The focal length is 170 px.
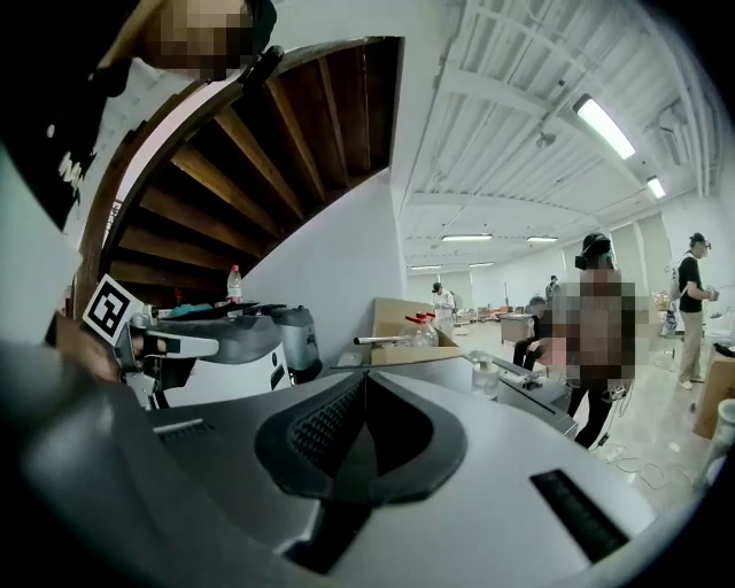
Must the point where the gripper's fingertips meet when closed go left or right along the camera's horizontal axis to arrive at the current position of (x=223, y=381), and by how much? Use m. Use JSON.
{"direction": "left", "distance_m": 0.367}

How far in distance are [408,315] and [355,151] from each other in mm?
1552

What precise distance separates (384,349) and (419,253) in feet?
12.406

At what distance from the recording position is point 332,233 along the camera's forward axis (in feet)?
5.316

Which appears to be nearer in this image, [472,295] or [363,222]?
[363,222]

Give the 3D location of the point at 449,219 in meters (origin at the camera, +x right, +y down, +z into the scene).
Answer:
(1.609, -1.437, 3.206)

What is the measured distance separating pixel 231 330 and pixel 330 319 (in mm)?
1178

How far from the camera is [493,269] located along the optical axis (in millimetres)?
4679

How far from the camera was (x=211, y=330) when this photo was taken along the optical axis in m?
0.374

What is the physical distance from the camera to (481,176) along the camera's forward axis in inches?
74.67

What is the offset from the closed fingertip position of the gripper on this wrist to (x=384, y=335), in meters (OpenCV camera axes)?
(0.122, 0.323, 1.302)

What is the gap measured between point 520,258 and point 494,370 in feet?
19.951

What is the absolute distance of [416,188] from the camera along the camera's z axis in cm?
224.3

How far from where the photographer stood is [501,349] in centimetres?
337.4

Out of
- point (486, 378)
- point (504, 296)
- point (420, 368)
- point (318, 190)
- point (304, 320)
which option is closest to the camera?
point (486, 378)

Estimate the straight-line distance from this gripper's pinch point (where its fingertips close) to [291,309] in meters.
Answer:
1.186

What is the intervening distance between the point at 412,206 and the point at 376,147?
1.122 meters

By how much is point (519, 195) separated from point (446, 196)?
1.450 metres

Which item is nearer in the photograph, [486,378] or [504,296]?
[486,378]

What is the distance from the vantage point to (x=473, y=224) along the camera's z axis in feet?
11.275

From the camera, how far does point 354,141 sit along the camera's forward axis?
1.181m

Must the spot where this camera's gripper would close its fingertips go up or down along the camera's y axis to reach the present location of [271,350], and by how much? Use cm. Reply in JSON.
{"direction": "down", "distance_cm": 16.5}

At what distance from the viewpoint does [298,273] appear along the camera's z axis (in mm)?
1584

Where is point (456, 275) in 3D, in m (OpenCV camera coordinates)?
(2.561, -0.463, 4.838)

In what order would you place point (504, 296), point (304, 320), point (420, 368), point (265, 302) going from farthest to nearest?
point (504, 296) → point (265, 302) → point (304, 320) → point (420, 368)

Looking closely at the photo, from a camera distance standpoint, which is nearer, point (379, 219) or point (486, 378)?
point (486, 378)

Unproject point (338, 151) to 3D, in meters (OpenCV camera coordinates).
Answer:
(-0.247, -1.075, 1.113)
